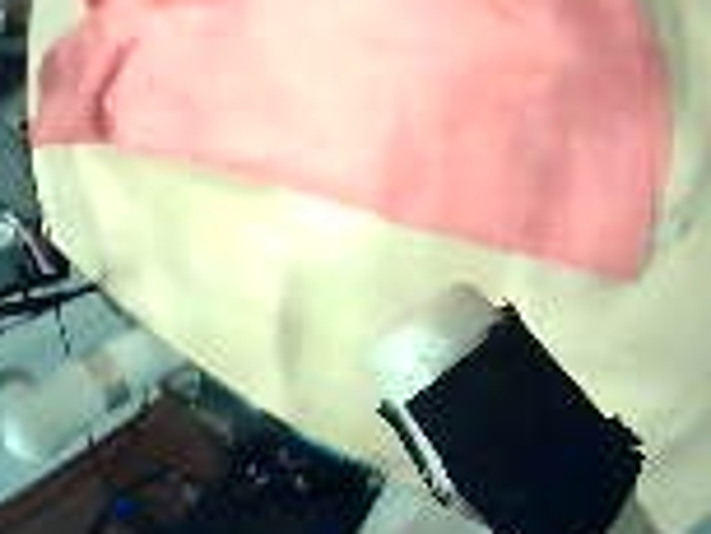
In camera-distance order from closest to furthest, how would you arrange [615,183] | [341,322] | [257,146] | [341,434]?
[615,183], [257,146], [341,322], [341,434]

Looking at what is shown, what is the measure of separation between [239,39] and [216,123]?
0.070m

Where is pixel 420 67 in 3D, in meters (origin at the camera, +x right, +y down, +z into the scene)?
(0.043, -0.121, 0.191)

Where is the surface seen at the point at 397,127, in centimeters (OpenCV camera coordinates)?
(2.8, -8.9, 21.3)

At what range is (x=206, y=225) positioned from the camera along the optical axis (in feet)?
1.139

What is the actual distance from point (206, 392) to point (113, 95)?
20.21 inches

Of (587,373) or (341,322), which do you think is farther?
(341,322)

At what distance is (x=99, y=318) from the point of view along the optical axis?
6.586 ft

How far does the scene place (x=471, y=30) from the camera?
168 mm

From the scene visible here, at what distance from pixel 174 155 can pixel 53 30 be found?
439 millimetres

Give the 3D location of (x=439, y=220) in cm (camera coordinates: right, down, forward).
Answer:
(5.6, -3.0, 23.2)

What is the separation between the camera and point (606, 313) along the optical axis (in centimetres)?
22.1

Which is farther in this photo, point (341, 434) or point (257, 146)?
point (341, 434)

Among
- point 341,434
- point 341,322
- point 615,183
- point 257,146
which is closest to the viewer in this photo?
point 615,183

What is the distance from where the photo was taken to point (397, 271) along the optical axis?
0.901ft

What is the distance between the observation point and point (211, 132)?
24.8cm

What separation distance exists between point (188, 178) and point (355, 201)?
20.0 cm

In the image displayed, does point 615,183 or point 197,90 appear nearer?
point 615,183

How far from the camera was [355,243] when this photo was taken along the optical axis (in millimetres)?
279

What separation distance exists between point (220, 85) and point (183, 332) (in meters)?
0.349

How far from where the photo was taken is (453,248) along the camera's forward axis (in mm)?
248

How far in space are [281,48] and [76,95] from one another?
258mm

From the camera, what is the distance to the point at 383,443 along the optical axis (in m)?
0.371
